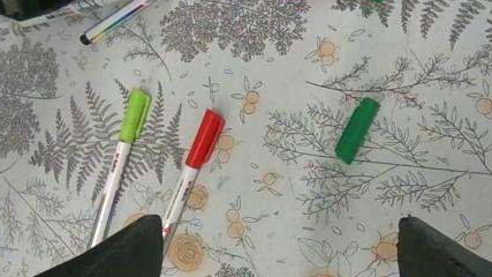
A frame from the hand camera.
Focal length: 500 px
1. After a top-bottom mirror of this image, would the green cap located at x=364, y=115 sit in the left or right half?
right
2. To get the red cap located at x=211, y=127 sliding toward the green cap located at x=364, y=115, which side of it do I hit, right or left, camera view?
left
